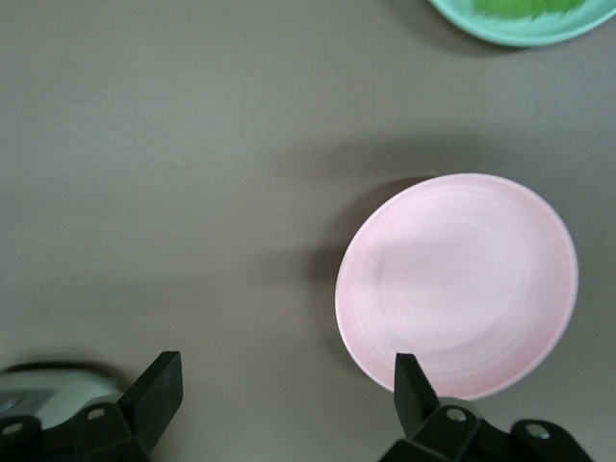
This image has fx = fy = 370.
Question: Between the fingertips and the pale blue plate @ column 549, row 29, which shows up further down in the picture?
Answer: the fingertips

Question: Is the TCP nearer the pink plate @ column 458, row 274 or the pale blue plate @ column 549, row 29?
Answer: the pink plate

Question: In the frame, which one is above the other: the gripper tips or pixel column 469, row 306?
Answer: pixel column 469, row 306

